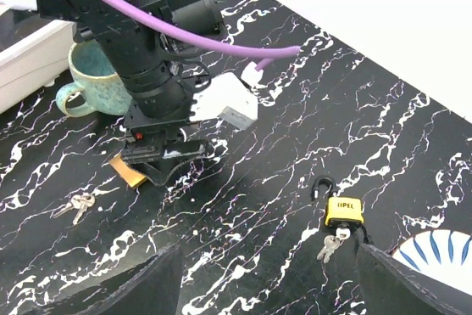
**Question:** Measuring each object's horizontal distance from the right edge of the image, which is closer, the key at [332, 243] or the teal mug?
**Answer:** The key

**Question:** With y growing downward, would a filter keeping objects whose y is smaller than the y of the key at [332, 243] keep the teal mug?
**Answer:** Yes

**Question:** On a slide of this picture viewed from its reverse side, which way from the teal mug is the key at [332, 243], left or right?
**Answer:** Left

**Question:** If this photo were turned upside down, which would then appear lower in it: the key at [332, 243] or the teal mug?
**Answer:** The teal mug

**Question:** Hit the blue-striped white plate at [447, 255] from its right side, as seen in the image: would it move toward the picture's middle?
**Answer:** Yes

